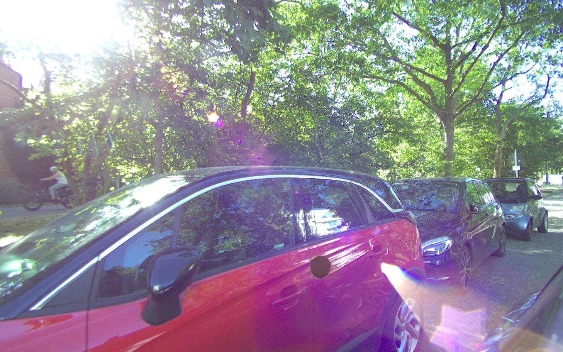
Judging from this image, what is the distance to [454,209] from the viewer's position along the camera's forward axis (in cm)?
422

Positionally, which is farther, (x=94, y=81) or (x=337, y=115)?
(x=337, y=115)

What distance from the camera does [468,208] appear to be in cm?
429

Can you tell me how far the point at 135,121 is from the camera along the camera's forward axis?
353 inches

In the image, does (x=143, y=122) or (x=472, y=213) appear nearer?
(x=472, y=213)

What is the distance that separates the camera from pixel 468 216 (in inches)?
168

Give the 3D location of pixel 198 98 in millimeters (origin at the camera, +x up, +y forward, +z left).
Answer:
(1126, 4605, 1250)

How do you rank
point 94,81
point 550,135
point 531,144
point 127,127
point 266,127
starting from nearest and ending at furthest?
point 94,81, point 127,127, point 266,127, point 531,144, point 550,135

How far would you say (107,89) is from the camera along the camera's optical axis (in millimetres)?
4609

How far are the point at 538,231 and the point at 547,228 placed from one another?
0.29 meters

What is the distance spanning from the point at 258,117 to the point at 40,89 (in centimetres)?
828

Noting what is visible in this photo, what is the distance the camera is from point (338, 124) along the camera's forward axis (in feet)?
33.9

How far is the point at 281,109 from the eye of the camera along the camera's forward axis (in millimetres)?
9872

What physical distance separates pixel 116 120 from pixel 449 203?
9.62 metres

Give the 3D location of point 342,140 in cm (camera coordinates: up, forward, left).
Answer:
(86, 797, -177)

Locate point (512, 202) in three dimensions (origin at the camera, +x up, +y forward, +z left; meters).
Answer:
(-0.72, 7.32, -5.91)

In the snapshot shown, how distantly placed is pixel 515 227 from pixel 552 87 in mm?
20715

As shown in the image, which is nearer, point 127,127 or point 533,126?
point 127,127

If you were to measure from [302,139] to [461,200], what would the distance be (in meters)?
8.17

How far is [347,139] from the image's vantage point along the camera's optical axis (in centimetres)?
800

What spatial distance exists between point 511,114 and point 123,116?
29.1 meters

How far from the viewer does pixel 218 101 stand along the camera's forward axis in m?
5.84

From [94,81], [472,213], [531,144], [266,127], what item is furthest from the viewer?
[531,144]
